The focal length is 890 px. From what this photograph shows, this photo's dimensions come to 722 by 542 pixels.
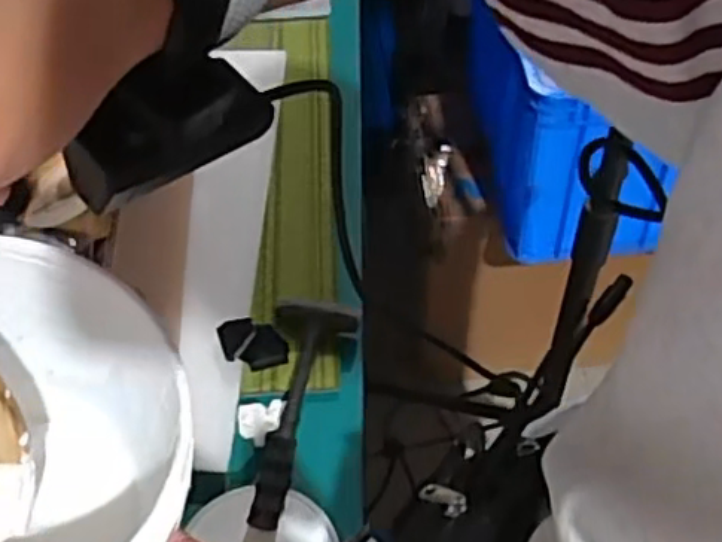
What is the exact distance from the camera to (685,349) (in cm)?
30.1

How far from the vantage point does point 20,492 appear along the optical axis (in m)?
0.306

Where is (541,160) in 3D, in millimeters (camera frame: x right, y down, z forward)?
(213, -131, 1062)

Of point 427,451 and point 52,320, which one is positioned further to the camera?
point 427,451

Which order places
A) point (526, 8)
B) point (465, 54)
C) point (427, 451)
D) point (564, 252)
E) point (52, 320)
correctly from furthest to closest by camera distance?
point (465, 54), point (564, 252), point (427, 451), point (526, 8), point (52, 320)

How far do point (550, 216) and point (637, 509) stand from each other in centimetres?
83.2

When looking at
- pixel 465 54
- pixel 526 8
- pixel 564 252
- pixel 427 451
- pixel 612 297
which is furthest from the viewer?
pixel 465 54

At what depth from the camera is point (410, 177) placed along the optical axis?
57.31 inches

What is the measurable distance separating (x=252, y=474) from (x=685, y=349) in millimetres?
481

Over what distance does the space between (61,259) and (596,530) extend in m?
0.220

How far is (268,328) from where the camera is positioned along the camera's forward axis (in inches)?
30.15

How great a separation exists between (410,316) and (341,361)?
2.328ft

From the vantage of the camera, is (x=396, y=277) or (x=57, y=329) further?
(x=396, y=277)

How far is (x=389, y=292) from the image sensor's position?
147.7cm

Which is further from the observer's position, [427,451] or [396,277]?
[396,277]

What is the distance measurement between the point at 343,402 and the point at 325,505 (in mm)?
89

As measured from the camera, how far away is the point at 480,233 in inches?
51.63

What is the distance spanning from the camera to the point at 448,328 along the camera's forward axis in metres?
1.437

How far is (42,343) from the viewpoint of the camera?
32.1 cm

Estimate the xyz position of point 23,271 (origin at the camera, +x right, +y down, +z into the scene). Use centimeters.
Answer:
(-11.2, 0.0, 29.2)

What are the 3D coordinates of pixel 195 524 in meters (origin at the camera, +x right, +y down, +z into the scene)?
(-0.127, 0.195, 0.681)

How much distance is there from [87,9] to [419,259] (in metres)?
1.243

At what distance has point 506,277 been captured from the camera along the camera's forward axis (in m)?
1.313
